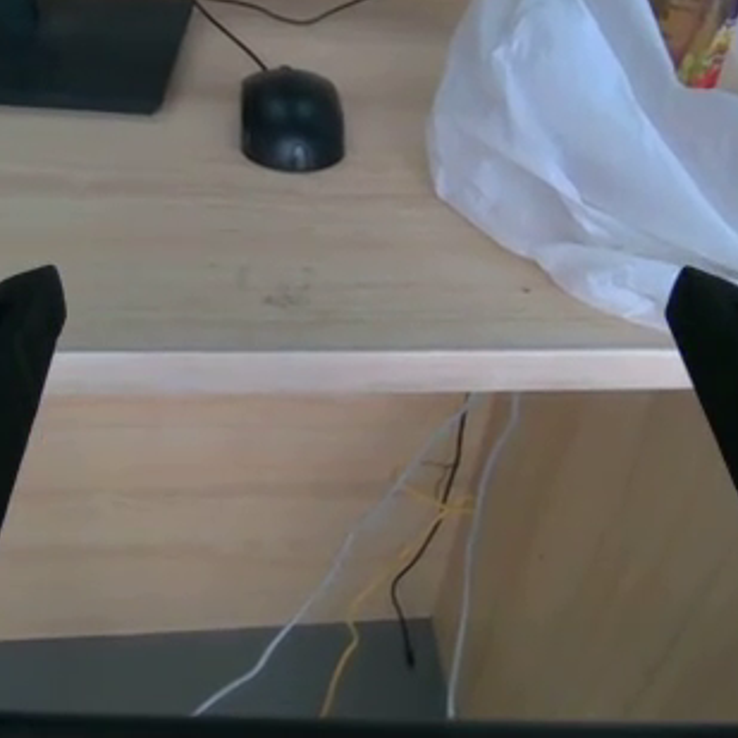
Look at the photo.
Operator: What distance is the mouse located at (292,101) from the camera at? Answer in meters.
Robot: 0.379 m.
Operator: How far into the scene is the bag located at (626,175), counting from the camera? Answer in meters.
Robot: 0.292 m.
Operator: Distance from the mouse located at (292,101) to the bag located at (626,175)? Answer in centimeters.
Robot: 16.2 cm.
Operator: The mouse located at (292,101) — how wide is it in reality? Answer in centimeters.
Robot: 4.9 cm.
